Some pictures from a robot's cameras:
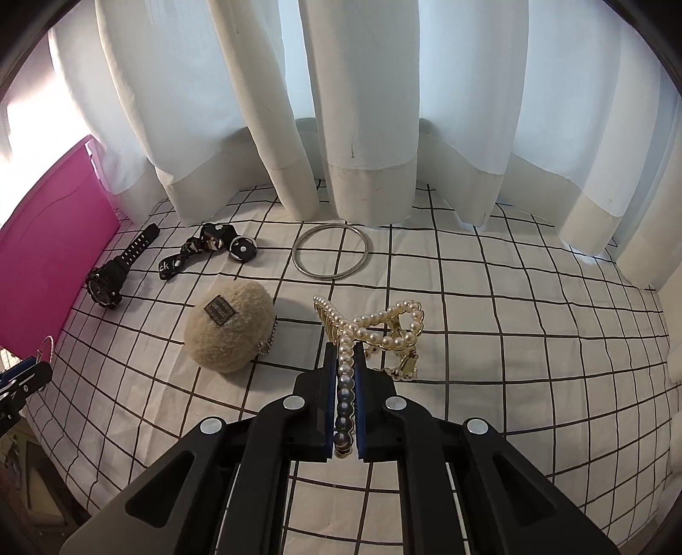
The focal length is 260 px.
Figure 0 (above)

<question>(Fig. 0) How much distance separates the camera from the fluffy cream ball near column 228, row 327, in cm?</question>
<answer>16.1cm</answer>
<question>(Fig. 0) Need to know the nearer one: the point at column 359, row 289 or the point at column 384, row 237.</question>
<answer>the point at column 359, row 289</answer>
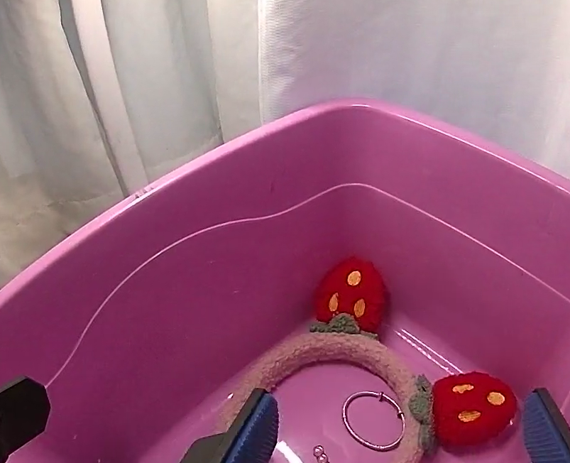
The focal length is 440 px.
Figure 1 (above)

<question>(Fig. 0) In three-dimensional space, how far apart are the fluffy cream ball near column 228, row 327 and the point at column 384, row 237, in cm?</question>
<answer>16.7cm</answer>
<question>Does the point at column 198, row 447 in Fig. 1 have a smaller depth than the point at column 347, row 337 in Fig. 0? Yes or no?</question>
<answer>yes</answer>
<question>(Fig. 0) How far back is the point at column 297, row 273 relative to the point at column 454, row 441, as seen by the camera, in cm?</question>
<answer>17.2cm</answer>
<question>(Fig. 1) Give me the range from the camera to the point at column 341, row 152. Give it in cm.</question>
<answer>31.6cm</answer>
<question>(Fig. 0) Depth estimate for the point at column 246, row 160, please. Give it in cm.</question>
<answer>31.0cm</answer>
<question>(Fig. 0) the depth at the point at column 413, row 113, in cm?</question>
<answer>17.8cm</answer>
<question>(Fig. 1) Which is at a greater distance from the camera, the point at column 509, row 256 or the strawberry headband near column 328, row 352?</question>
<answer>the strawberry headband near column 328, row 352</answer>
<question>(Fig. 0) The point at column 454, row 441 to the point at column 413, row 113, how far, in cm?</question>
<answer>22.5cm</answer>
